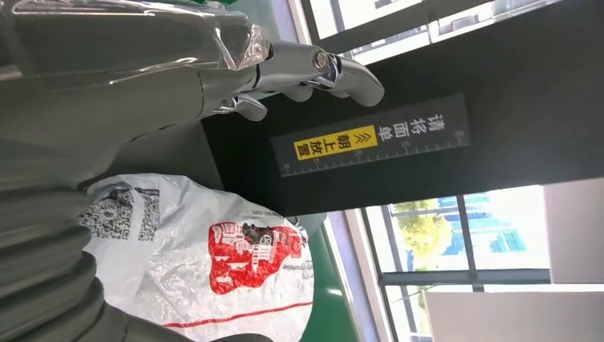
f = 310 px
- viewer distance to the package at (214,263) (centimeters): 28.2
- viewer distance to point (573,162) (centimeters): 24.6
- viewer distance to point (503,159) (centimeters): 26.4
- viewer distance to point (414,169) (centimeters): 29.8
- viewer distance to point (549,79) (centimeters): 23.7
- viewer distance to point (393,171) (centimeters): 30.6
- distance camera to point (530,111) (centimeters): 24.8
